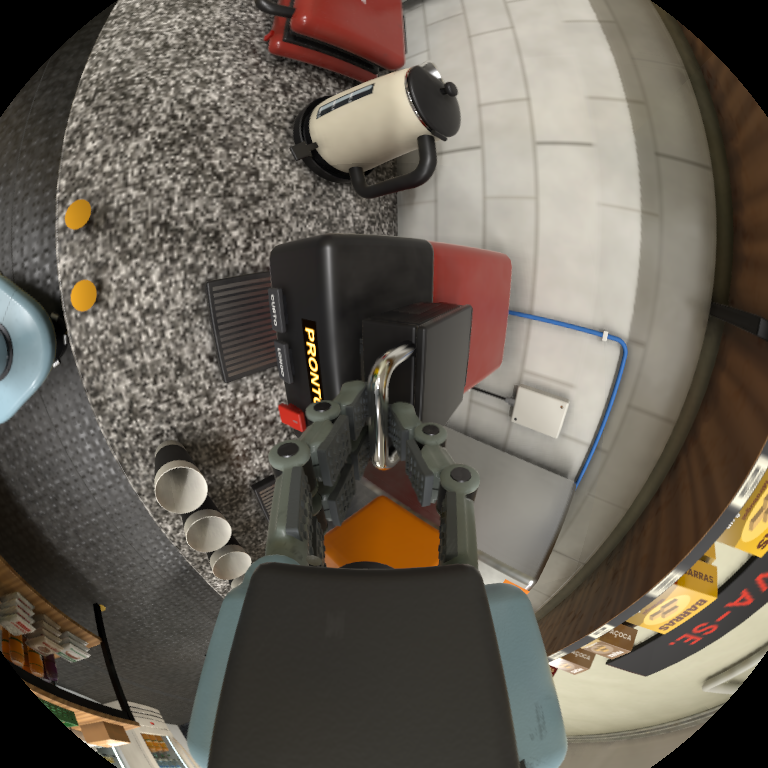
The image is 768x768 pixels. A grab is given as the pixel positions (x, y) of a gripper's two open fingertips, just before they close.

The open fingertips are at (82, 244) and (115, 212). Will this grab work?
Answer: No

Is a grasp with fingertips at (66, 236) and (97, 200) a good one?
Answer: Yes

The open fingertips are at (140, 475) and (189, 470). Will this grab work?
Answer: No

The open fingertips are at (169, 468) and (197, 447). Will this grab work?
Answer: No

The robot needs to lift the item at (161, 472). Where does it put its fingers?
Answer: [[144, 464], [199, 450]]

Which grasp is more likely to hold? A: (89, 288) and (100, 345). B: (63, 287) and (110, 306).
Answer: B

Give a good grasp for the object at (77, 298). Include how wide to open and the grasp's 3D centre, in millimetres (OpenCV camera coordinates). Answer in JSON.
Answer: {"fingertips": [[86, 318], [88, 271]], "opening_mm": 57, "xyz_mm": [-359, -107, 191]}

